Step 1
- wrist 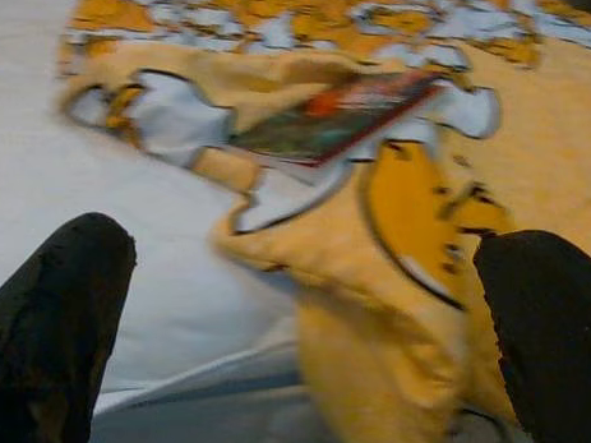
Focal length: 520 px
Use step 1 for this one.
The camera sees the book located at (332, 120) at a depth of 49.5 centimeters.
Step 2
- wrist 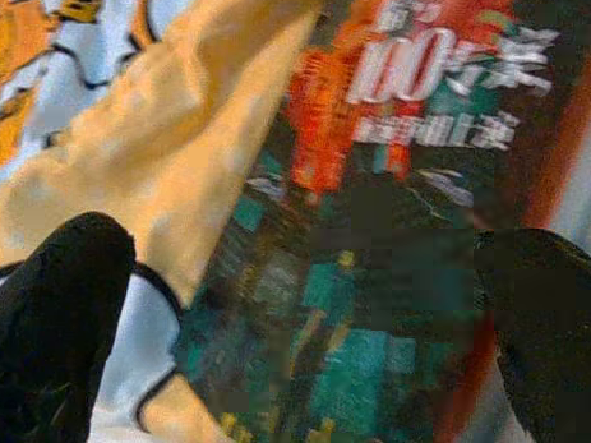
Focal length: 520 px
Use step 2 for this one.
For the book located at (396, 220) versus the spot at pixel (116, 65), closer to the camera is the book located at (396, 220).
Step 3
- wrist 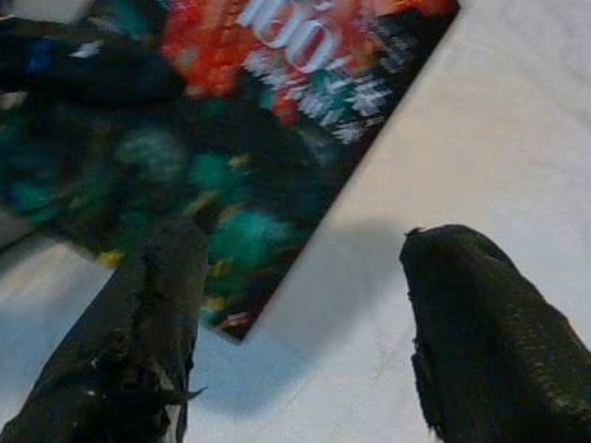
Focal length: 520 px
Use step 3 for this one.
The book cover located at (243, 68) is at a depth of 23.3 centimeters.
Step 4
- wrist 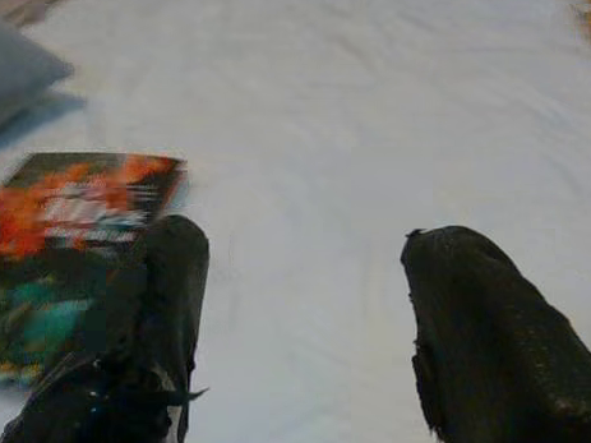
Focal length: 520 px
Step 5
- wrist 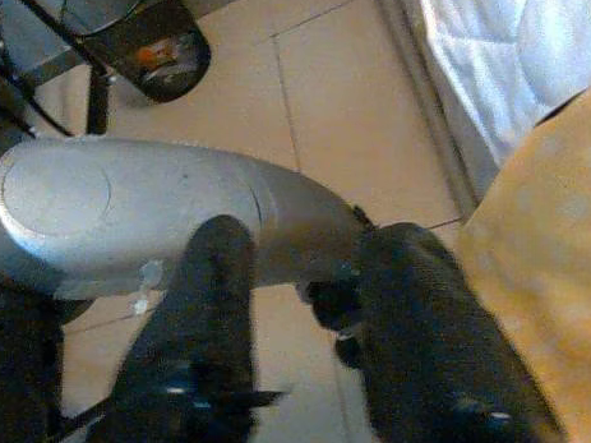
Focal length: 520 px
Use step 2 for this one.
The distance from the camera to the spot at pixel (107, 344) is 8.0 centimeters.
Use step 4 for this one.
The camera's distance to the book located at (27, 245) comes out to 34.1 centimeters.
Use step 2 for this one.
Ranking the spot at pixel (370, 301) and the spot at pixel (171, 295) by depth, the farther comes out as the spot at pixel (171, 295).
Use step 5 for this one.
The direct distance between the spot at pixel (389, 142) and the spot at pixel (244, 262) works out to 87.9 centimeters.
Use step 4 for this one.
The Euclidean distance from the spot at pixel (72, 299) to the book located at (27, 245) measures 6.3 centimeters.
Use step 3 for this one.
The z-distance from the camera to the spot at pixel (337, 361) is 31.9 centimeters.
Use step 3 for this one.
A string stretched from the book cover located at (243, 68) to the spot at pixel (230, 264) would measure 9.3 centimeters.
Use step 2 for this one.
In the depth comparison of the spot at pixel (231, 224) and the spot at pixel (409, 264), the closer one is the spot at pixel (409, 264).
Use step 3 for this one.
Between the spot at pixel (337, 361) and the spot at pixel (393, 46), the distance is 18.4 centimeters.
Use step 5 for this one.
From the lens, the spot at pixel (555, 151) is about 23.1 centimeters away.
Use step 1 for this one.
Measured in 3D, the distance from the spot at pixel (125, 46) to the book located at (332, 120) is 23.3 centimeters.
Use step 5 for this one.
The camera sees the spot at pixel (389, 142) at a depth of 93.5 centimeters.
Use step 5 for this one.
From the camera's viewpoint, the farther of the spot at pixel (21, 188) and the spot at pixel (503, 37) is the spot at pixel (503, 37).
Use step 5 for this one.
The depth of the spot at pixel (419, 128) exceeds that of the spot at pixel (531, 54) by 65.3 centimeters.
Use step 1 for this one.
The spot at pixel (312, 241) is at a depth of 38.5 centimeters.
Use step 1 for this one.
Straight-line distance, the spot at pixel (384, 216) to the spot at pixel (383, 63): 30.1 centimeters.
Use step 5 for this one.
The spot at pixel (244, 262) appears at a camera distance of 8.7 centimeters.
